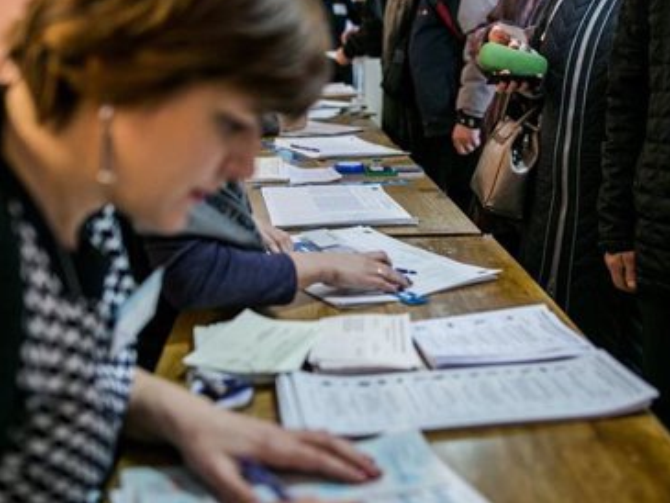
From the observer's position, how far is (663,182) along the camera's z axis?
1.50m

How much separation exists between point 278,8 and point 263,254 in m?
0.71

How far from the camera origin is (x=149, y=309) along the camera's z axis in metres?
0.91

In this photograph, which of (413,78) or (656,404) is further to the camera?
(413,78)

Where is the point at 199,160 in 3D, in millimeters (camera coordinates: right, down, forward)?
(-111, -75, 688)

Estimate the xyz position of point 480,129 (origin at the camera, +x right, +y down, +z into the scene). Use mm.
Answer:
(503, -424, 2875)

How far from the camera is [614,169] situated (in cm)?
169

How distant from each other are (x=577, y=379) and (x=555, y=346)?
10 centimetres

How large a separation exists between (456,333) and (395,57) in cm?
255

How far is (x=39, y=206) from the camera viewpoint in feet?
2.26

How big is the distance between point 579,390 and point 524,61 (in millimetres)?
1282

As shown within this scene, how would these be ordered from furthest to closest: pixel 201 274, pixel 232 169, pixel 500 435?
pixel 201 274, pixel 500 435, pixel 232 169

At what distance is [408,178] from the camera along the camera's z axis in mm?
2351

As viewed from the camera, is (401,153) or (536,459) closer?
(536,459)

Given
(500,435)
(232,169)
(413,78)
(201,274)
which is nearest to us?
(232,169)

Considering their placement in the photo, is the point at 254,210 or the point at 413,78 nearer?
the point at 254,210

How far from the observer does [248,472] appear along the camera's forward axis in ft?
2.81

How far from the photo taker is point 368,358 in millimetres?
1111

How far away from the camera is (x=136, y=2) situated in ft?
2.05

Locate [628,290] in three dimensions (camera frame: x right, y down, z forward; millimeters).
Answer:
(599, 80, 1701)

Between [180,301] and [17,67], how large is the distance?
622 mm

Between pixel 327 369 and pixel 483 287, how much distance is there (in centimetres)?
45

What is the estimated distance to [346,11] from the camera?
19.7ft
